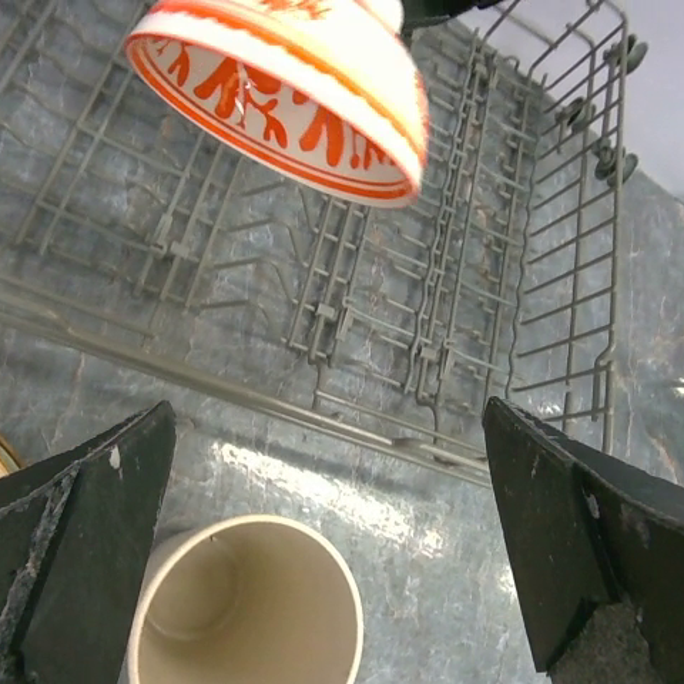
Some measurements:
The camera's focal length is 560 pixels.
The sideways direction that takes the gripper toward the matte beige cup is left.
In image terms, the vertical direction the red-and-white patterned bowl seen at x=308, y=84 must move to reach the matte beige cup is down.
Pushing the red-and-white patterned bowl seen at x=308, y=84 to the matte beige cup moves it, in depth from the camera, farther
